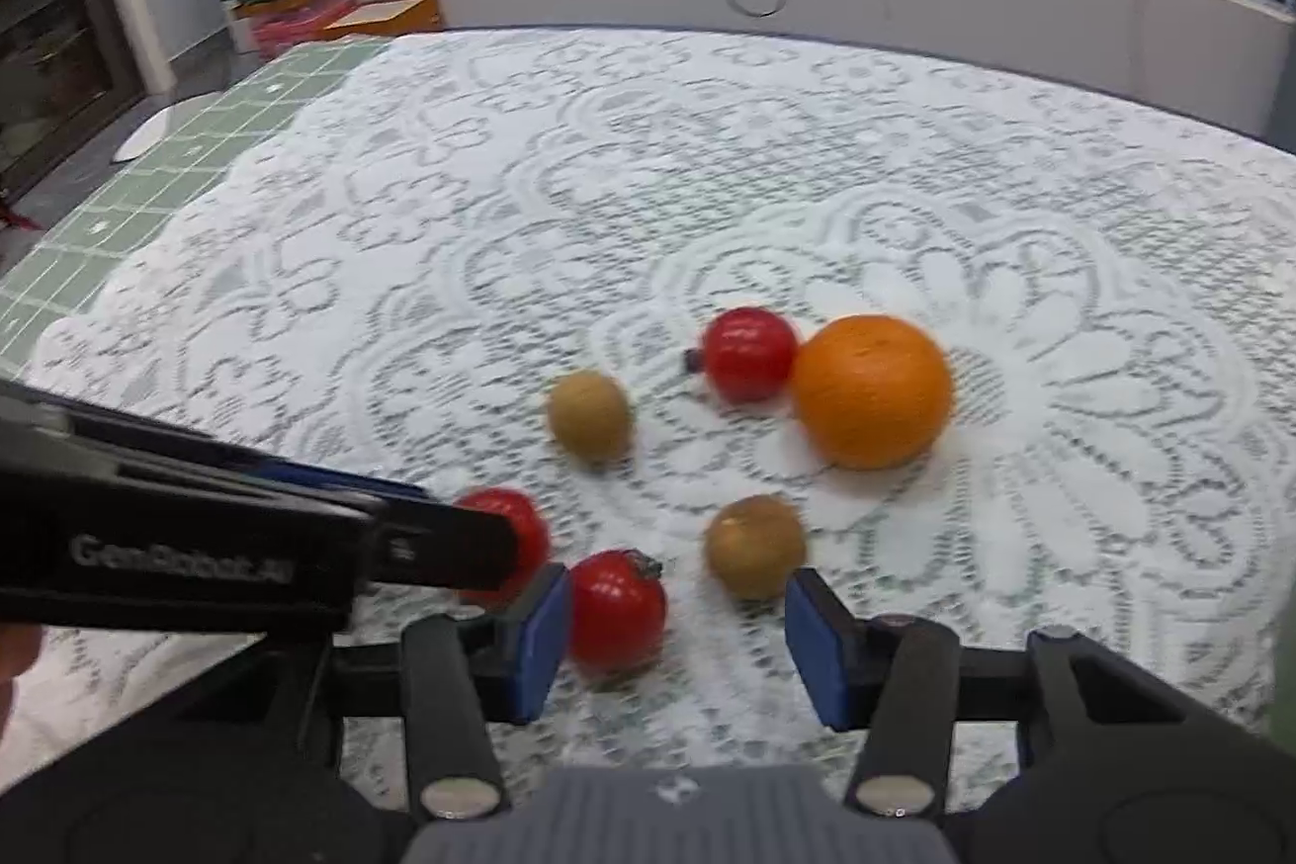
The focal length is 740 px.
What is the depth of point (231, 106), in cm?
50.7
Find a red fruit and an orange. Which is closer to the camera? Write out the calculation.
Red fruit: at (621, 606), depth ≈ 16.4 cm
Orange: at (874, 383), depth ≈ 19.8 cm
Compare the depths: 16.4 < 19.8
Closer to the camera: red fruit
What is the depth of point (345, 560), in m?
0.100
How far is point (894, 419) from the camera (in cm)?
19.6
